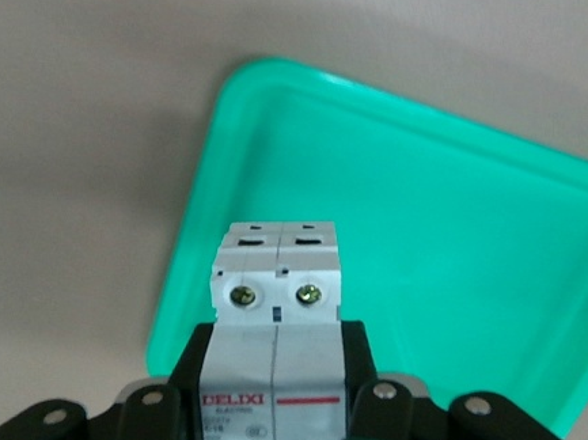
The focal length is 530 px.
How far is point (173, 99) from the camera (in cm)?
34.2
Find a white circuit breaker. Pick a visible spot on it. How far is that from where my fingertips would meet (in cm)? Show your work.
Where the fingertips would meet: at (279, 349), depth ≈ 16.4 cm
White circuit breaker: at (273, 401), depth ≈ 12.6 cm
Ahead = object depth - fingertip depth = 12.6 - 16.4 = -3.8 cm
Right of the fingertips ≈ 0.1 cm
Down from the fingertips ≈ -0.1 cm
Total distance = √(ahead² + right² + down²) = √((-3.8)² + 0.1² + (-0.1)²) = 3.8 cm
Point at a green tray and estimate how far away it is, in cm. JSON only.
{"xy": [505, 261], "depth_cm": 38.9}
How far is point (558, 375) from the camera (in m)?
0.412
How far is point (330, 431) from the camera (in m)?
0.127
